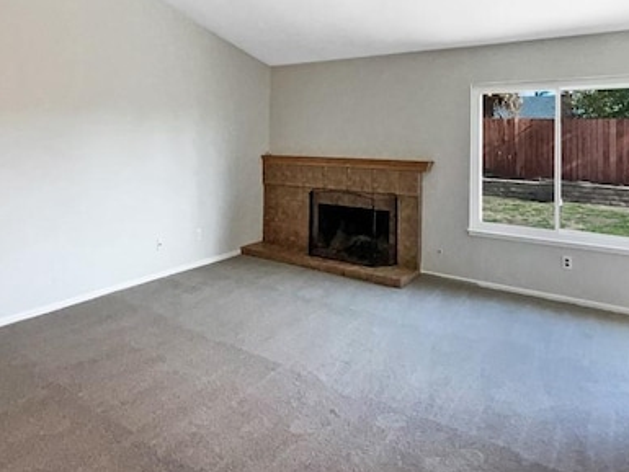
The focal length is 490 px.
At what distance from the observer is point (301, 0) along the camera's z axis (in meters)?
4.20

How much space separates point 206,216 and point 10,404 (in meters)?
3.22

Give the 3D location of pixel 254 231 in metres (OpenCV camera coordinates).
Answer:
(-0.80, -0.07, 6.28)

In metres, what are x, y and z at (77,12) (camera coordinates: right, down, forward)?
(-1.98, -1.87, 3.84)

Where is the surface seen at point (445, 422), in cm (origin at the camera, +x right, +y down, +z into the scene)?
(64, 93, 260)

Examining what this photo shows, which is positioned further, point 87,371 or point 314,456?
point 87,371

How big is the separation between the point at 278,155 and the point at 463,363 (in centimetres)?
367

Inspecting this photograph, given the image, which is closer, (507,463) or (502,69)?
(507,463)

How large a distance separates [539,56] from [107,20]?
12.6 ft

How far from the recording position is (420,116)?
5.24 m

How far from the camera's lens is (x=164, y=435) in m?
2.33

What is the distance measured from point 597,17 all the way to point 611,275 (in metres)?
2.09

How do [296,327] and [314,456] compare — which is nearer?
[314,456]

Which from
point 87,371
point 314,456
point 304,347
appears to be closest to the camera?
point 314,456

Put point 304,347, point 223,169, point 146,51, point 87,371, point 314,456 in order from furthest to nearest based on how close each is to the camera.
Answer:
point 223,169 > point 146,51 > point 304,347 > point 87,371 > point 314,456

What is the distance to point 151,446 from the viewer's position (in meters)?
2.24

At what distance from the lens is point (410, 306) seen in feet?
14.4

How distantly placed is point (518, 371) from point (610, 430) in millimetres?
649

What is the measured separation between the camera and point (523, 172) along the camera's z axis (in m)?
4.91

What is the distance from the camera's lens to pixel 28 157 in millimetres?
3611

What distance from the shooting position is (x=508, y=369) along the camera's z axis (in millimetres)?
3263

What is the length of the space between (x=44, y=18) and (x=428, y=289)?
161 inches

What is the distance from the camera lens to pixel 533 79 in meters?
4.65
